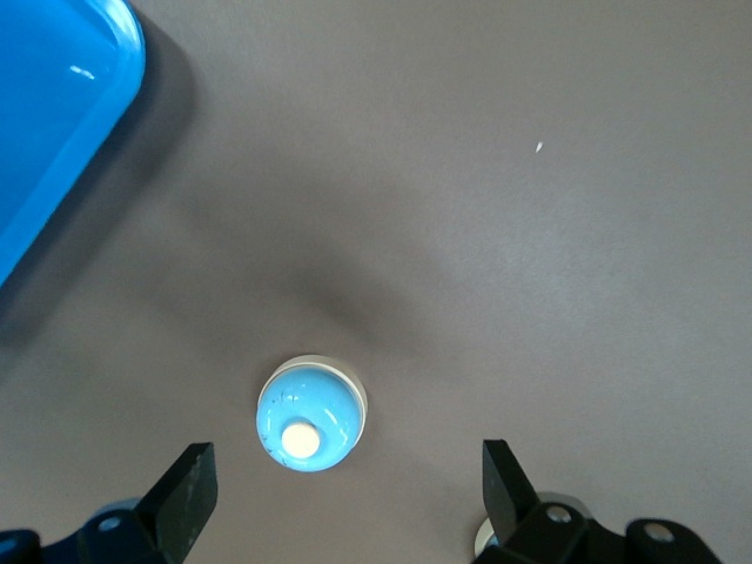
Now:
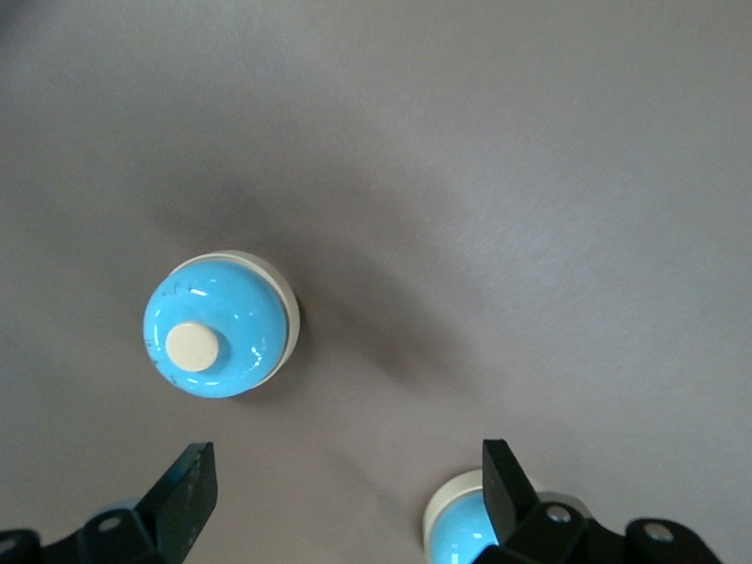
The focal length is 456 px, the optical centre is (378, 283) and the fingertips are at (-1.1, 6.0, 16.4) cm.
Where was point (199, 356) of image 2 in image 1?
[307, 447]
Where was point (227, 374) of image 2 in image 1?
[327, 454]
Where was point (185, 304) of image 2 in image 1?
[289, 408]
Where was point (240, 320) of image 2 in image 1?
[329, 413]
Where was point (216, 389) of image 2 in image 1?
[322, 464]
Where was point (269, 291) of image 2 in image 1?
[343, 384]
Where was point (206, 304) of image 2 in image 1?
[303, 406]
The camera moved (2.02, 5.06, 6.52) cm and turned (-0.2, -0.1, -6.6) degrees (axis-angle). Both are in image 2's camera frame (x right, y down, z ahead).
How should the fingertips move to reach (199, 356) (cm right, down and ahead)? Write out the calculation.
Same point in image 1: (307, 447)
Lens distortion: small
Corrected for the turn = (307, 447) rotated by (0.2, 0.1, 6.6) degrees = (290, 436)
Disparity in x = 290 - 199 = 91 px
Pixels from centre = 290 - 378 = -88 px
Depth = (focal length × move right - pixels from centre × move ahead) / disparity = (456 × 2.02 - (-88) × 6.52) / 91 = (921.12 - (-573.76)) / 91 = 1494.88 / 91 = 16.4 cm
Right of the camera = (x - centre x) × depth / focal length = (199 - 378) × 16.4 / 456 = -6.4 cm
Down from the camera = (y - centre y) × depth / focal length = (356 - 283) × 16.4 / 456 = 2.6 cm
Offset = (right, down, depth) - fingertips = (-6.4, 2.6, 16.4) - (-1.1, 6.0, 16.4) = (-5.3, -3.4, 0.0) cm
Between the fingers? no
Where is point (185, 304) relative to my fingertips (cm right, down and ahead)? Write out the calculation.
Same point in image 1: (289, 408)
Lens distortion: small
Corrected for the turn = (289, 408) rotated by (0.2, 0.1, 6.6) degrees = (276, 395)
Disparity in x = 276 - 185 = 91 px
Pixels from centre = 276 - 378 = -102 px
Depth = (focal length × move right - pixels from centre × move ahead) / disparity = (456 × 2.02 - (-102) × 6.52) / 91 = (921.12 - (-665.04)) / 91 = 1586.16 / 91 = 17.4 cm
Right of the camera = (x - centre x) × depth / focal length = (185 - 378) × 17.4 / 456 = -7.4 cm
Down from the camera = (y - centre y) × depth / focal length = (304 - 283) × 17.4 / 456 = 0.8 cm
Offset = (right, down, depth) - fingertips = (-7.4, 0.8, 17.4) - (-1.1, 6.0, 16.4) = (-6.3, -5.2, 1.0) cm
Between the fingers? no
